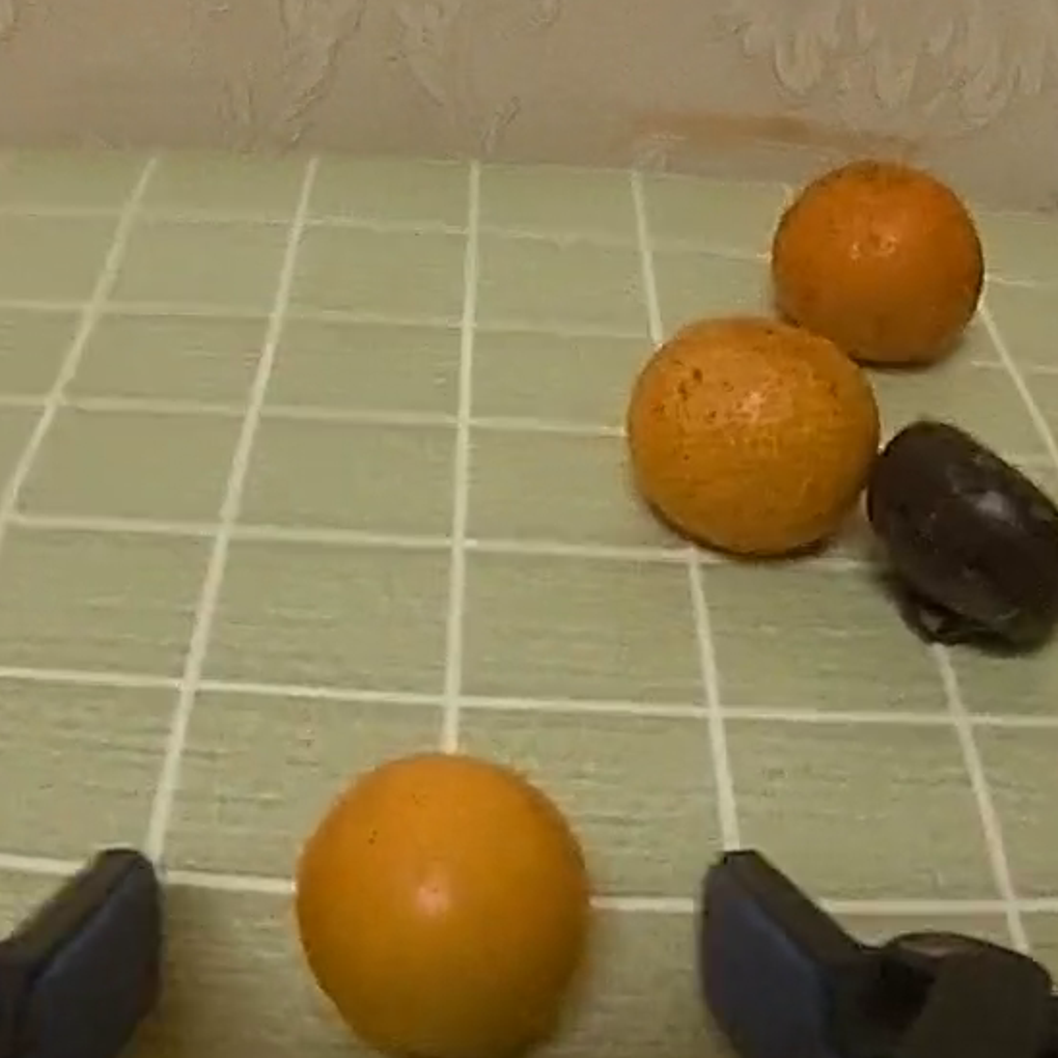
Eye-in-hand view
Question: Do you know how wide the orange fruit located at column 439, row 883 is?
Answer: 32 mm

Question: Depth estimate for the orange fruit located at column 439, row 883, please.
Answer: 145 mm

